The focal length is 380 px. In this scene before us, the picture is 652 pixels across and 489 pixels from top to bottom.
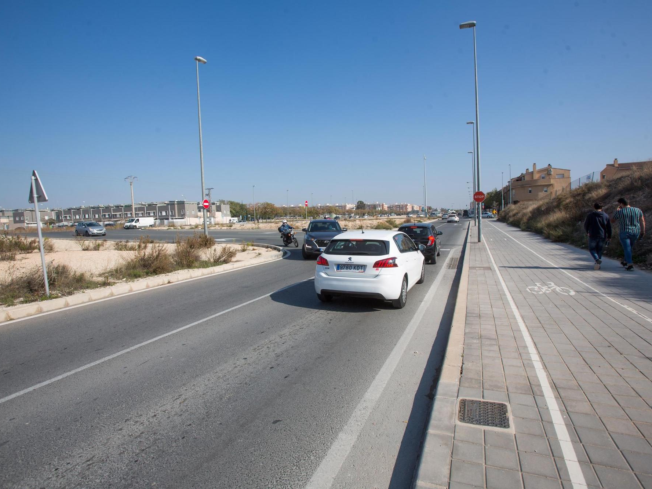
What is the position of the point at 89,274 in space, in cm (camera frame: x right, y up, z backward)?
(-760, -96, -1218)

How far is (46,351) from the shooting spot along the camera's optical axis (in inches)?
216

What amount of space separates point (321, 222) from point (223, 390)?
13.4 meters

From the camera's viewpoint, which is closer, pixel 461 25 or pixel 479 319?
pixel 479 319

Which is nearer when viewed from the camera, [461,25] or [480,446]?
[480,446]

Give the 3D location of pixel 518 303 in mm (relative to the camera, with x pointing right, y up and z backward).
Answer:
(3617, -1122, -7108)

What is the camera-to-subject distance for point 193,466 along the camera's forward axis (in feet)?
9.34

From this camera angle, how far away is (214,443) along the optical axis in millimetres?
3139

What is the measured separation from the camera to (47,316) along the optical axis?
7.55 meters

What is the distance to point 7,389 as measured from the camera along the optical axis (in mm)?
4277

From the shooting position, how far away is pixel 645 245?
12371 mm

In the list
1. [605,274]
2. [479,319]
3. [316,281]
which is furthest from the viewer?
[605,274]

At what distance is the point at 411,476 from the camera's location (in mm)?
2698

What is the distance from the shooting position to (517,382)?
12.6 feet

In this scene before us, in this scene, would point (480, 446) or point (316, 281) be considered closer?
point (480, 446)

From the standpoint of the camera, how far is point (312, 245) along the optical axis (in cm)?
1570

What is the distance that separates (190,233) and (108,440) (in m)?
41.0

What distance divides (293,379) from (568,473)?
2705 millimetres

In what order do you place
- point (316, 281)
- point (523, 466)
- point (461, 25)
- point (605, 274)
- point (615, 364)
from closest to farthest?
point (523, 466), point (615, 364), point (316, 281), point (605, 274), point (461, 25)

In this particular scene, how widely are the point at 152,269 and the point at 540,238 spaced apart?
2225 cm

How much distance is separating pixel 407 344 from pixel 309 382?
5.93 feet

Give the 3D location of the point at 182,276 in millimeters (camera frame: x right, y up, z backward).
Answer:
(-4602, -1030, -12156)

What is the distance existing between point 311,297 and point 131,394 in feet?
16.1
